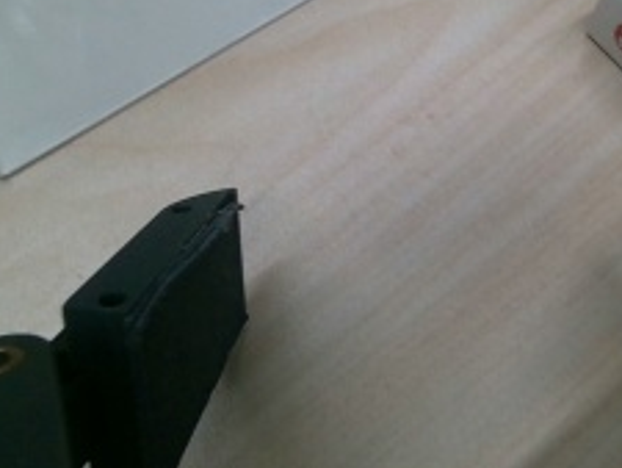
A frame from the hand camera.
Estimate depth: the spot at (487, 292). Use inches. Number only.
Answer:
4.1
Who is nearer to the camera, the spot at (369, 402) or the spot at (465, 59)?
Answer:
spot at (369, 402)
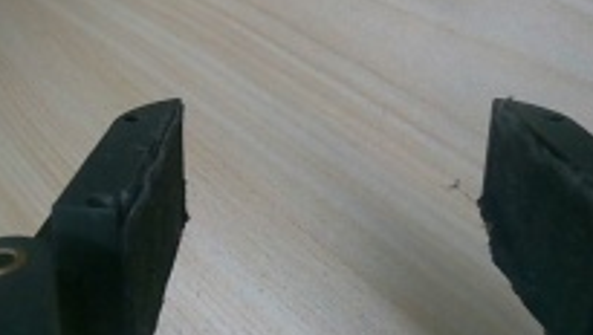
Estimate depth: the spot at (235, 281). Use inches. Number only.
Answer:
6.5
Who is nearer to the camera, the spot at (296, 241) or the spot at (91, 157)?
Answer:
spot at (91, 157)
